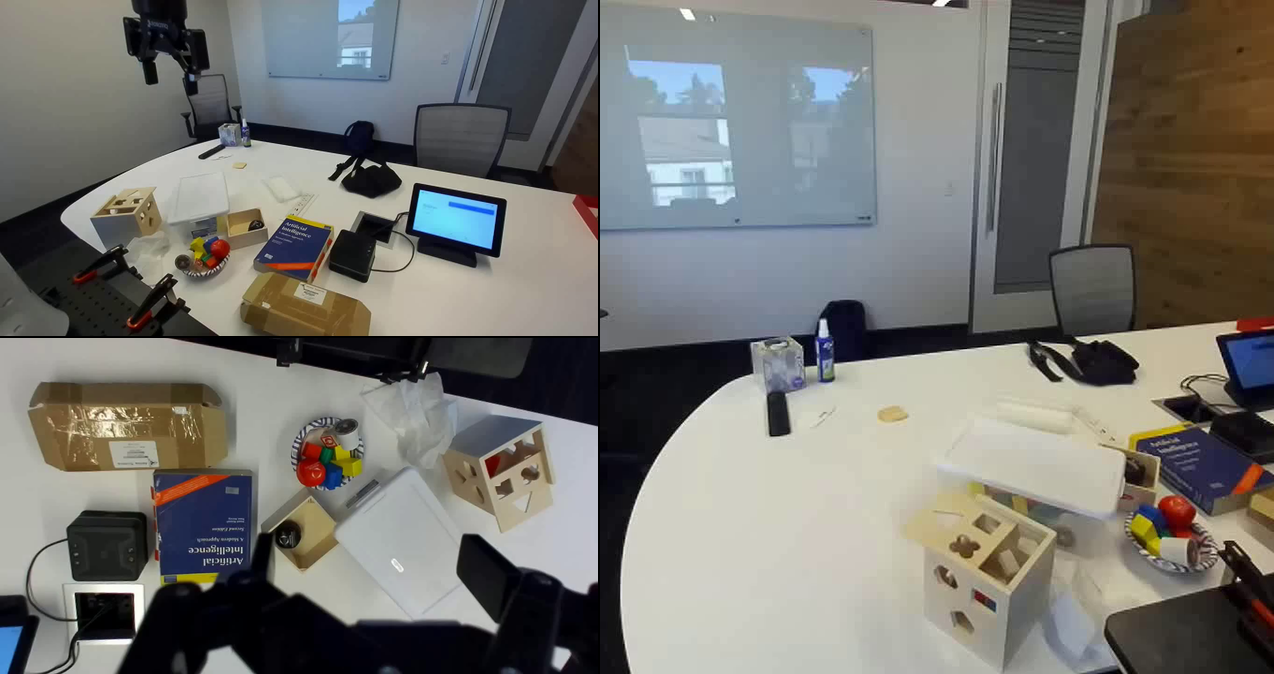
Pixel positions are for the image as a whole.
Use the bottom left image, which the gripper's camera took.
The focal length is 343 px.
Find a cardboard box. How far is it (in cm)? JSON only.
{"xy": [136, 431], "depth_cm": 59.5}
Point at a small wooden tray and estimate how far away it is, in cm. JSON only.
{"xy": [318, 526], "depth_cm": 78.2}
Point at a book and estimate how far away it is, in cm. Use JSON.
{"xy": [203, 524], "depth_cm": 69.5}
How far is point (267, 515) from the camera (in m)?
0.76
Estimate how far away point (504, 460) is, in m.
0.73
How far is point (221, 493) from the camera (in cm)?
67.9
